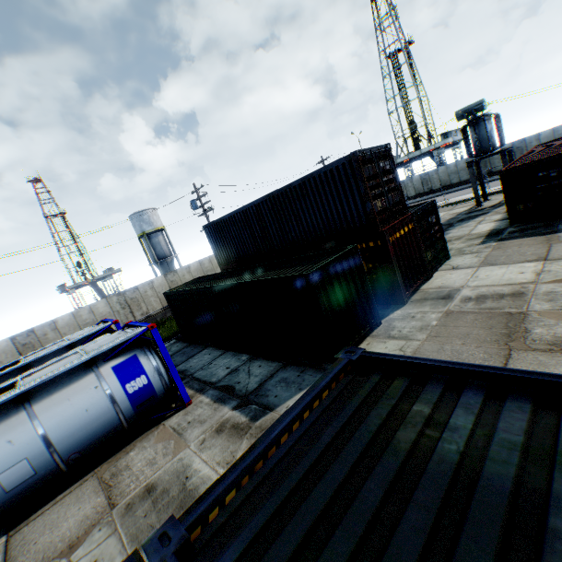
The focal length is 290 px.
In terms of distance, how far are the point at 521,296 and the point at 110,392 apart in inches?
494

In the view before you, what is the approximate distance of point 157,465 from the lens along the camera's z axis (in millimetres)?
7557

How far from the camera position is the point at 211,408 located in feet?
30.3

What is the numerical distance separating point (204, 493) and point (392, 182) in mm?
12339

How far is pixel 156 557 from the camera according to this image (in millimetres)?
1918

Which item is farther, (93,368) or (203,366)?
(203,366)

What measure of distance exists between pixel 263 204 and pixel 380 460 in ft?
45.3

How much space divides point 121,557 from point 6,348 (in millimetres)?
20507

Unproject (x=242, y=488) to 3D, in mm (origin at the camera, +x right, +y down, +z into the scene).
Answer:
(-302, 1625, 2334)

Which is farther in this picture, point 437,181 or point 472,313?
point 437,181

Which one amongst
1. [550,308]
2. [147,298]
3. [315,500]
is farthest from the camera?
[147,298]

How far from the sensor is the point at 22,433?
7225mm

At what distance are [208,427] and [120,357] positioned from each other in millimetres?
3438

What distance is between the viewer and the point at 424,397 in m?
2.57

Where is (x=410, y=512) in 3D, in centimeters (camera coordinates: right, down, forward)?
(76, 135, 176)

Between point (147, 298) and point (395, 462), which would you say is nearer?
point (395, 462)

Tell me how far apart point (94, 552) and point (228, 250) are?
581 inches

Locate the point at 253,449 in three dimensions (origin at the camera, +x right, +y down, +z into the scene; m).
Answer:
(-0.23, 1.43, 2.54)

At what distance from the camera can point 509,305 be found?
8846mm

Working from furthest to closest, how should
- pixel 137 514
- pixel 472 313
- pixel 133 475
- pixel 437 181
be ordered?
1. pixel 437 181
2. pixel 472 313
3. pixel 133 475
4. pixel 137 514

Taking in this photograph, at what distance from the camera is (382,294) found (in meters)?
12.0

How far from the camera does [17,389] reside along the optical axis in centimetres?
770

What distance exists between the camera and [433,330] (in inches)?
355
